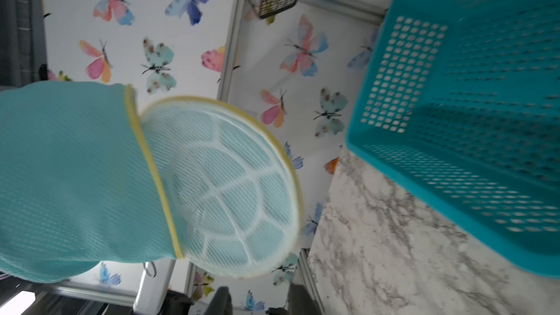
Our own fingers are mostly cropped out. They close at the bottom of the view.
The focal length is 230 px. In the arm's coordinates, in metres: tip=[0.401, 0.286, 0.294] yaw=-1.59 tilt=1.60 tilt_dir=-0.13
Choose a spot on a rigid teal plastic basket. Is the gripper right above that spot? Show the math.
Rigid teal plastic basket: at (465, 123)
Spot straight below the gripper: right of the picture
Offset right in the picture ≈ 0.103 m (measured in the arm's xy plane; from this camera angle, the point appears left of the landing spot)
Offset up in the picture ≈ 0.249 m
Picture right, in the arm's axes = (cos(yaw), sin(yaw)) = (cos(-1.59), sin(-1.59)) = (-0.019, -1.000)
Picture up, in the arm's axes = (-sin(yaw), cos(yaw)) = (1.000, -0.019)
Move = offset right × picture right + offset up × picture up = 0.103 × (-0.019, -1.000) + 0.249 × (1.000, -0.019) = (0.247, -0.108) m
Target = tip + move = (0.401, 0.286) + (0.247, -0.108) = (0.648, 0.178) m
Length of the move = √(0.247² + (-0.108)²) = 0.270 m
Lined up (within 0.02 m)? 0.270 ≥ 0.02, so no
